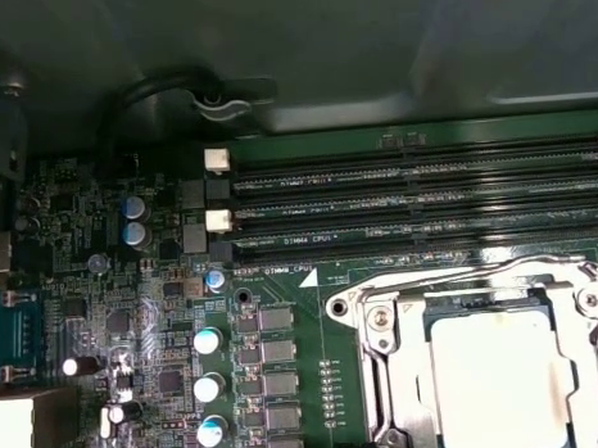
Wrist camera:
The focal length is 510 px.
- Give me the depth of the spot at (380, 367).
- about 163 millimeters
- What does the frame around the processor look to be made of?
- It looks like bare, silvery metal.
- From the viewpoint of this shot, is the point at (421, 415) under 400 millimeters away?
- yes
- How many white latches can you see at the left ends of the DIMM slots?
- Two white latches.
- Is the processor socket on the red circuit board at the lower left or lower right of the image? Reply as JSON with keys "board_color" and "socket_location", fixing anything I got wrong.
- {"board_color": "green, not red", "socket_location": "lower right"}
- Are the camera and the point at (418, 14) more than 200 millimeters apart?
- no
